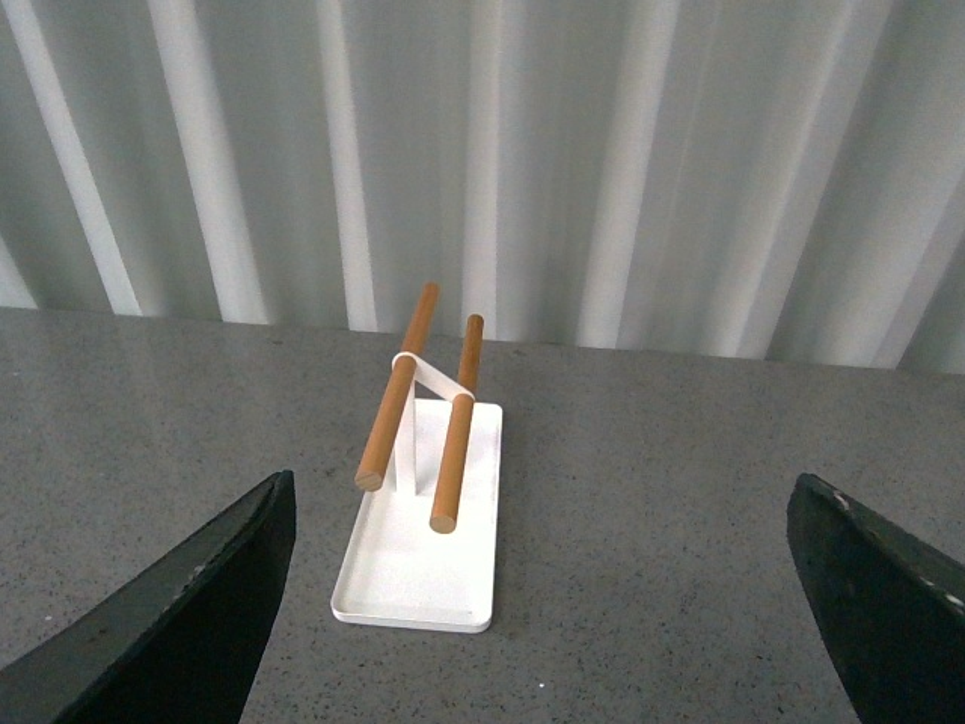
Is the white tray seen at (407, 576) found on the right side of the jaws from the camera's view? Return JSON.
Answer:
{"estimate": false}
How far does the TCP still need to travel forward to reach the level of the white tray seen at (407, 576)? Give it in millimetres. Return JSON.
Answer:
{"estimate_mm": 214}
